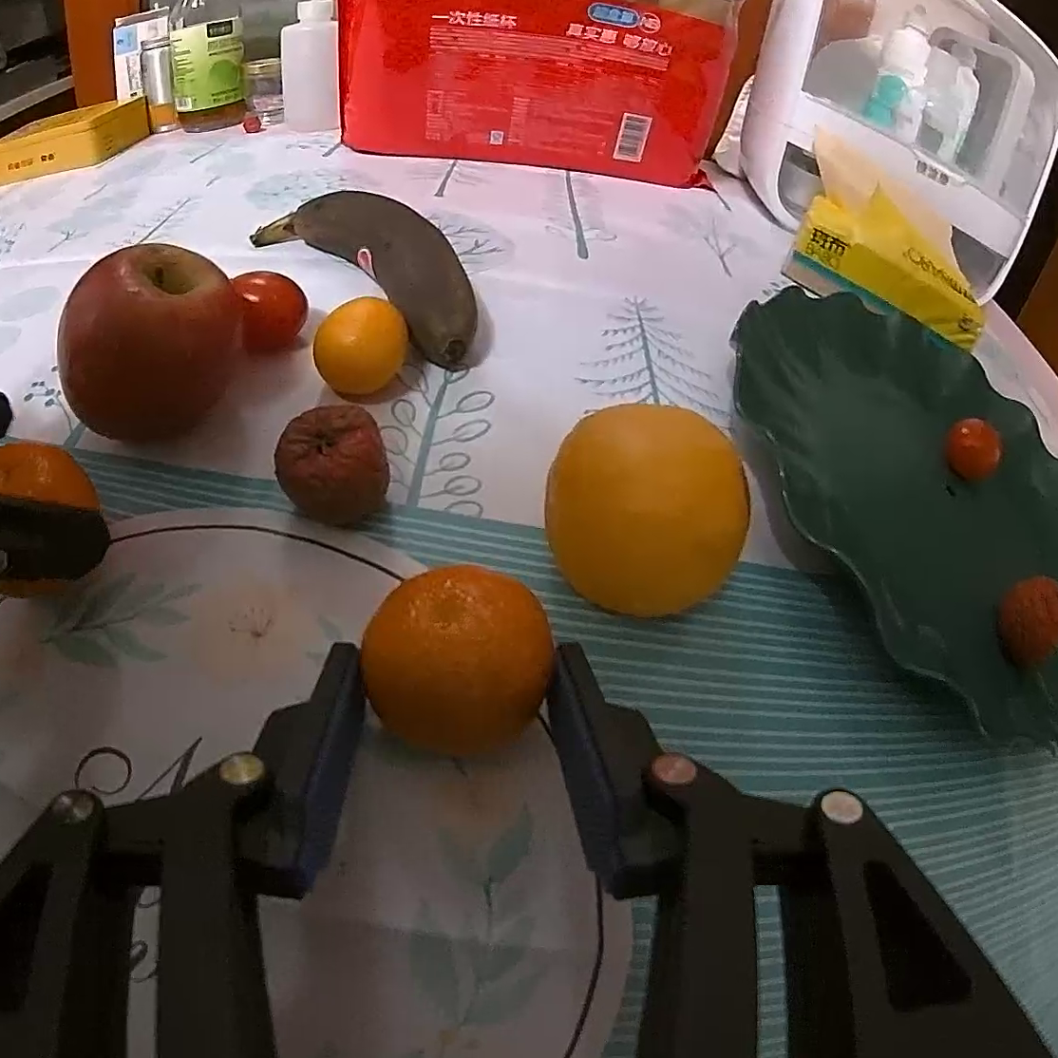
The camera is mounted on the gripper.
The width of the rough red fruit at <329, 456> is 2.9 cm.
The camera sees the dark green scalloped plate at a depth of 21.7 cm.
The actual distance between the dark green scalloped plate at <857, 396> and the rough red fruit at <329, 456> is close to 23.1 cm.
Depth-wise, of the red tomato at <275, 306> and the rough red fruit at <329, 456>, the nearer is the rough red fruit.
